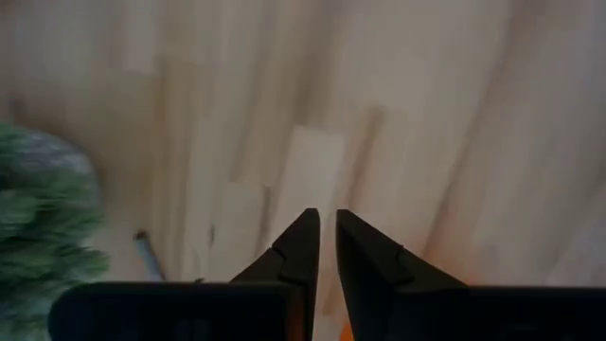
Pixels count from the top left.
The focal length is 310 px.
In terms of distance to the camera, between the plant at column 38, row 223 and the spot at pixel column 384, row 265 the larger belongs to the plant at column 38, row 223.
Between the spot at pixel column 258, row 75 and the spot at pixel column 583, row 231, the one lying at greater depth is the spot at pixel column 583, row 231.
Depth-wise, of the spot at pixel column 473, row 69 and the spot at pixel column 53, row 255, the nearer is the spot at pixel column 53, row 255.
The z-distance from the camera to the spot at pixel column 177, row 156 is 0.225 m.
